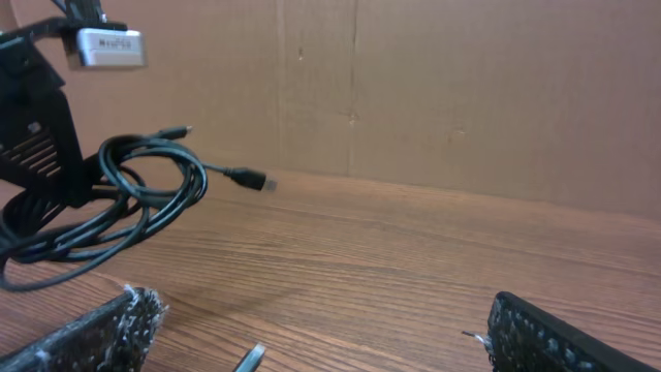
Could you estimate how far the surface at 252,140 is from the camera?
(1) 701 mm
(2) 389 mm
(1) 701 mm
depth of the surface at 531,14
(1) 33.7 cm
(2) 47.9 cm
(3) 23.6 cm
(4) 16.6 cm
(2) 47.9 cm
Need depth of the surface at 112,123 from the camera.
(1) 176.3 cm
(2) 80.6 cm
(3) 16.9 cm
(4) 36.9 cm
(2) 80.6 cm
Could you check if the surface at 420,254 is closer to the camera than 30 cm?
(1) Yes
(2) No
(2) No
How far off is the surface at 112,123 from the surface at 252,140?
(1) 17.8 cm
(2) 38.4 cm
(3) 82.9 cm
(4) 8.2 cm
(2) 38.4 cm
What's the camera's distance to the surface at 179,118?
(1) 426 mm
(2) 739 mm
(2) 739 mm
